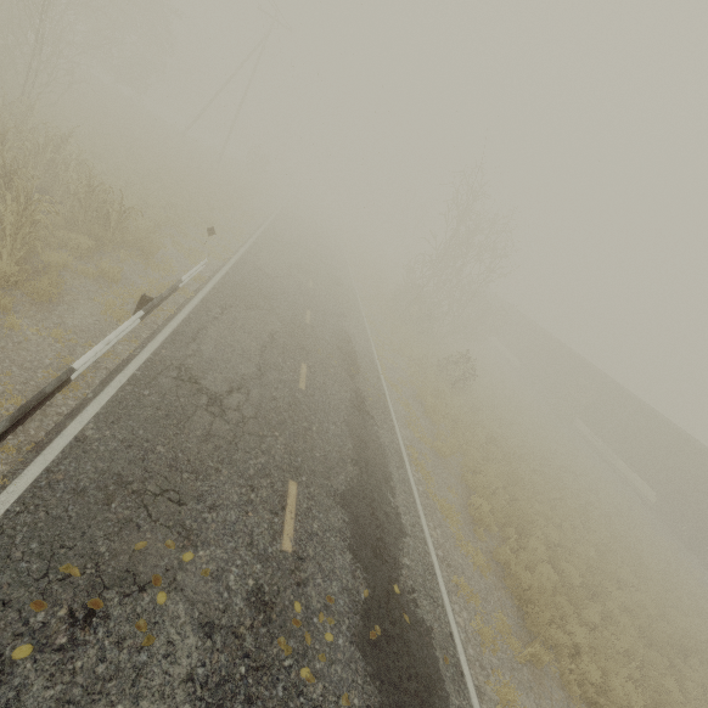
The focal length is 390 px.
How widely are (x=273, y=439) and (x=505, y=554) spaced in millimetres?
6818

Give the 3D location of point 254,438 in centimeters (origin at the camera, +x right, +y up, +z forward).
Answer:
(-201, -172, 778)

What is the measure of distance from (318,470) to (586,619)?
8448 millimetres

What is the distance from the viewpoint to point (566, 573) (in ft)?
37.4

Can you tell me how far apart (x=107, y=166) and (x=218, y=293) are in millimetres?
8750

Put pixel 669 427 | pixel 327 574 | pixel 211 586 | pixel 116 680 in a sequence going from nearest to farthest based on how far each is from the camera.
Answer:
1. pixel 116 680
2. pixel 211 586
3. pixel 327 574
4. pixel 669 427

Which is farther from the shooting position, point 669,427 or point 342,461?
point 669,427

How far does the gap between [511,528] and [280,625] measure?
8.68 m

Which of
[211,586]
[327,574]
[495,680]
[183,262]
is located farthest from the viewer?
[183,262]

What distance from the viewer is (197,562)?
5050 millimetres

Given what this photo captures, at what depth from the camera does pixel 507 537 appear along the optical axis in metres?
11.3

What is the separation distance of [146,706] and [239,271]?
1389cm

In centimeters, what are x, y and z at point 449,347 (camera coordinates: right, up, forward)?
(701, 45, 2891)

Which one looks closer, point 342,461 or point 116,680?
point 116,680

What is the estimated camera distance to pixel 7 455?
494 cm

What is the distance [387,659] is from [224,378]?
6193 mm

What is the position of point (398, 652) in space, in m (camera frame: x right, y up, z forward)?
(0.67, -4.57, 5.81)

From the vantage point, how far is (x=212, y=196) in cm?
2333

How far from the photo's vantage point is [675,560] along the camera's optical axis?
64.6 ft

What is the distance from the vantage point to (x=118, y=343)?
8033mm

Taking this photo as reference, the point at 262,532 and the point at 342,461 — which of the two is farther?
the point at 342,461

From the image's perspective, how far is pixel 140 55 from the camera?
32.2 metres

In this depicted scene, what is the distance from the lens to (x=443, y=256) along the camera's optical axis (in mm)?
25771
